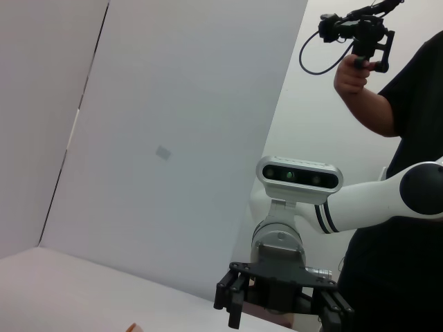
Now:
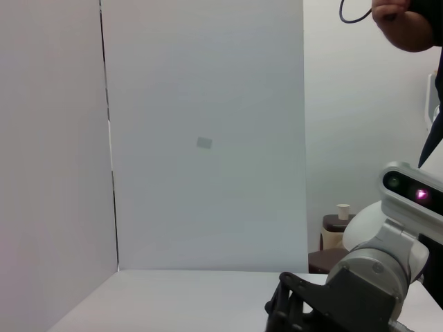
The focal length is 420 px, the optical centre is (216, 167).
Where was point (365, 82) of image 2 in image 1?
[327, 155]
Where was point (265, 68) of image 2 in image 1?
[239, 106]
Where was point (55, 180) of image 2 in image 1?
[9, 139]
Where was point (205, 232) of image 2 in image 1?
[135, 237]
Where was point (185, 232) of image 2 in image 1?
[115, 231]
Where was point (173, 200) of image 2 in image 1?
[115, 197]
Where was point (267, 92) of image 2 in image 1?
[234, 127]
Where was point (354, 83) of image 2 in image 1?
[317, 152]
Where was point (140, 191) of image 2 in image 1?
[86, 178]
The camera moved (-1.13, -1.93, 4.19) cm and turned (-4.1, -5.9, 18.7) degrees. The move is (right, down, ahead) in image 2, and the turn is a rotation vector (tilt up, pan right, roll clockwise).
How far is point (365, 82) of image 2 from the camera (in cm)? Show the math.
In image 1: (327, 155)
Lens distortion: small
Without the rotation = (327, 155) rotated by (4.1, 5.9, -18.7) degrees = (360, 81)
Shift in x = 360 − 365 = -5 px, too small to triangulate
Depth by eye ≈ 241.4 cm
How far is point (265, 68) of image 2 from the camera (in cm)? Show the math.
In image 1: (239, 106)
Lens distortion: small
Without the rotation = (239, 106) rotated by (4.1, 5.9, -18.7) degrees = (256, 63)
Shift in x = 256 − 265 = -9 px, too small to triangulate
Depth by eye ≈ 81.8 cm
